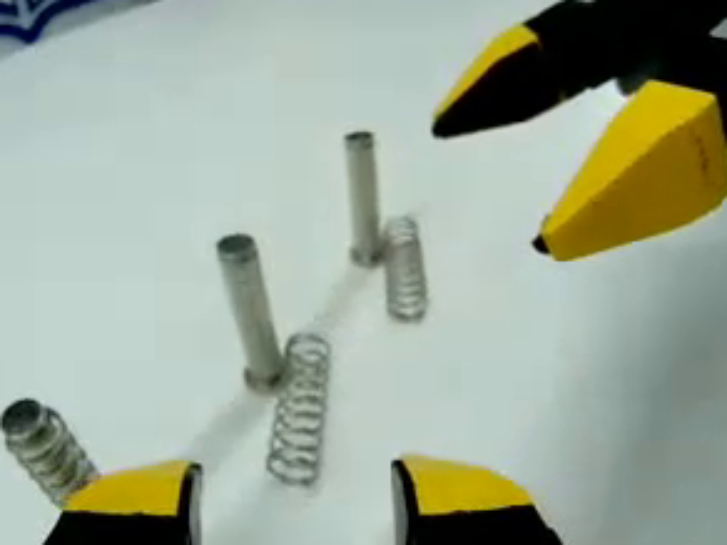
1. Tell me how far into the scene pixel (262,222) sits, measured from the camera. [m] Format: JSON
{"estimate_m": 0.262}
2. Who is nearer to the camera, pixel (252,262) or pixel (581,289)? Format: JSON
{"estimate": "pixel (252,262)"}
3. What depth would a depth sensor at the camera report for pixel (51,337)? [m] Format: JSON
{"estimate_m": 0.198}
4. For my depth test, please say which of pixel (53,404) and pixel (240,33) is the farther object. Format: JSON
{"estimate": "pixel (240,33)"}
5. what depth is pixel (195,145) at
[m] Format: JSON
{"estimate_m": 0.342}
